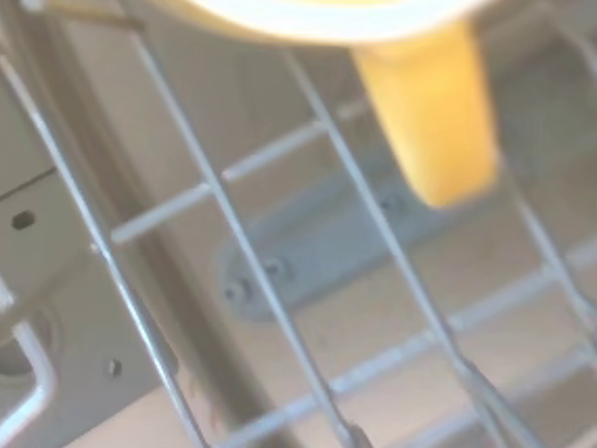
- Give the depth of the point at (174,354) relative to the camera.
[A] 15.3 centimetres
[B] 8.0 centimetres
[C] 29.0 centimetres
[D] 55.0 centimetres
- D
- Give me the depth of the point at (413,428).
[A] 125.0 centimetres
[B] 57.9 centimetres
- B
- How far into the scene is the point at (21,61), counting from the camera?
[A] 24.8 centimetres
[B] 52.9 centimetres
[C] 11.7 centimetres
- B
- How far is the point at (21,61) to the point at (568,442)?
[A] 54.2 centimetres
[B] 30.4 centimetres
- B
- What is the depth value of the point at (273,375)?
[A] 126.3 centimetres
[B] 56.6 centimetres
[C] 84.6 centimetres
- B
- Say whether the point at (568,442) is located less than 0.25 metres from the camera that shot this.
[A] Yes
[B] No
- B
